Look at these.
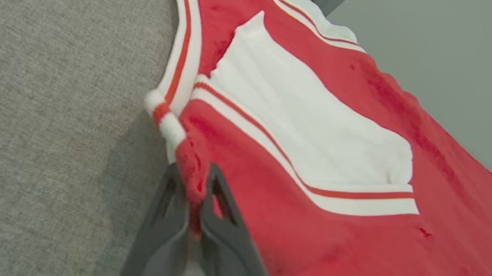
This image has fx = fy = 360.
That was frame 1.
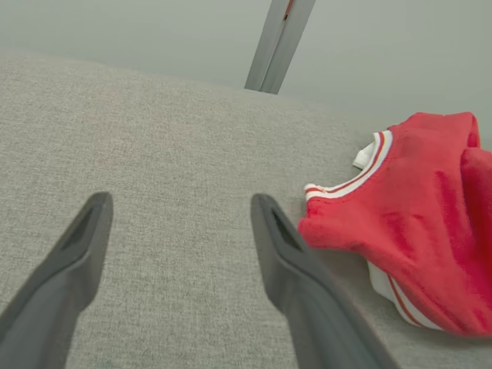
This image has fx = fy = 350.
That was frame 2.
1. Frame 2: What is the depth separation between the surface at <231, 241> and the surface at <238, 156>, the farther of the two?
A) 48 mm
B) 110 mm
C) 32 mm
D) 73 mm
D
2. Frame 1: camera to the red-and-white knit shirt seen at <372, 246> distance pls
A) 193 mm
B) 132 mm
A
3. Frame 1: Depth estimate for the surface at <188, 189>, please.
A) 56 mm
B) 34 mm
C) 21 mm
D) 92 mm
D
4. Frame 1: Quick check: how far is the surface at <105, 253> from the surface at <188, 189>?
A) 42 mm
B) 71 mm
A
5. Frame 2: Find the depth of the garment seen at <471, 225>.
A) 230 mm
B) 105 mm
A
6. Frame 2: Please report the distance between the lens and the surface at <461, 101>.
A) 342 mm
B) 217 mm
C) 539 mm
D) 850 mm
D
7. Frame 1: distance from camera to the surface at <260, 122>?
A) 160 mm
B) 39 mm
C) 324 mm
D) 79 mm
A
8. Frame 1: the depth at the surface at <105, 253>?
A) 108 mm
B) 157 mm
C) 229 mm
A
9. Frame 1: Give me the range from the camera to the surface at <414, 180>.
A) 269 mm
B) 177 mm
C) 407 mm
A
